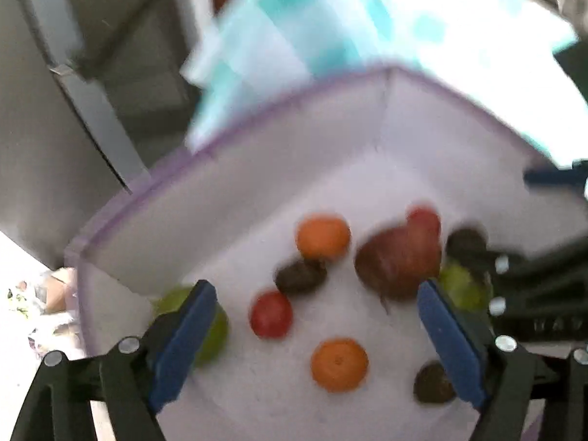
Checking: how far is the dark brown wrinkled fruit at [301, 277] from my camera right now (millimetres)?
Maybe 227 millimetres.
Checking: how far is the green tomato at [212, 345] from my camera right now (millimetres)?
Maybe 196 millimetres.
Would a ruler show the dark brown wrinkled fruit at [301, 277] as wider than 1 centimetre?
yes
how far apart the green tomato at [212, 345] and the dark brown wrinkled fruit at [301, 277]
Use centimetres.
Estimated: 8.7 centimetres.
